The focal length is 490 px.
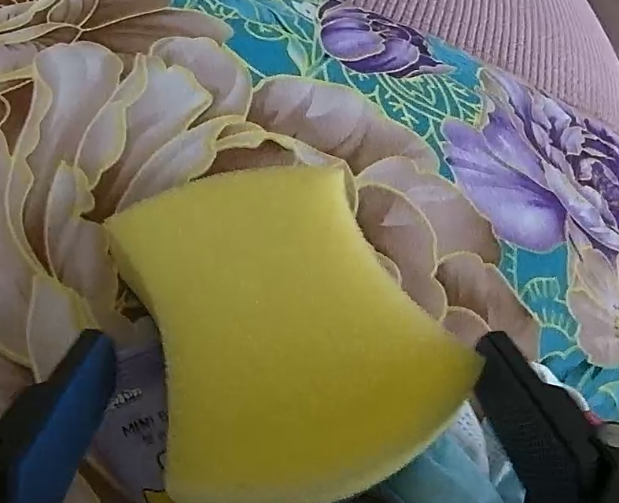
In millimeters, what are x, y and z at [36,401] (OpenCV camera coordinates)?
(-51, 29, 78)

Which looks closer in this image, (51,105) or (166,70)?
(51,105)

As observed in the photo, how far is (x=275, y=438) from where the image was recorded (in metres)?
0.09

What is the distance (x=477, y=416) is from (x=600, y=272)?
12.7 centimetres

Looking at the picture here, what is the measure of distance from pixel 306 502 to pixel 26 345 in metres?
0.10

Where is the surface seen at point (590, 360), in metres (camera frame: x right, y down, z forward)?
(0.123, 0.050, 0.184)

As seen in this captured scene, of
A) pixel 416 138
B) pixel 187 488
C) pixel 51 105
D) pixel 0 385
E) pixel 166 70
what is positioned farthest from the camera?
pixel 416 138

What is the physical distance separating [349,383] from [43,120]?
15.9 centimetres

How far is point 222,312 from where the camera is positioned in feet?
0.37

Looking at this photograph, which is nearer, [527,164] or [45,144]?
[45,144]

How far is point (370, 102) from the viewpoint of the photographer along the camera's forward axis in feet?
0.74

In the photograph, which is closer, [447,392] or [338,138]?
[447,392]

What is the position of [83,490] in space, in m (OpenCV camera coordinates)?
(-0.065, 0.072, 0.119)

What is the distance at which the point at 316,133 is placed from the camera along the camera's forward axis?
0.21 meters

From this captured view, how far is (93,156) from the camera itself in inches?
6.69

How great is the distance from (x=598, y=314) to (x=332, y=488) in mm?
171

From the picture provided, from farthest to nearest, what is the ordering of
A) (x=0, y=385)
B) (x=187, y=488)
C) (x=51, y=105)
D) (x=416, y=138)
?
1. (x=416, y=138)
2. (x=51, y=105)
3. (x=0, y=385)
4. (x=187, y=488)

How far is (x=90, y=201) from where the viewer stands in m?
0.16

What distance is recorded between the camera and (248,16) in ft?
0.78

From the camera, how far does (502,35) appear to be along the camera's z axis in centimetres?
31.3

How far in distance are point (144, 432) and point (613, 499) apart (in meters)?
0.11

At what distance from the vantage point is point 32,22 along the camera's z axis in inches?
7.77

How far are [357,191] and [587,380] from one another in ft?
0.43
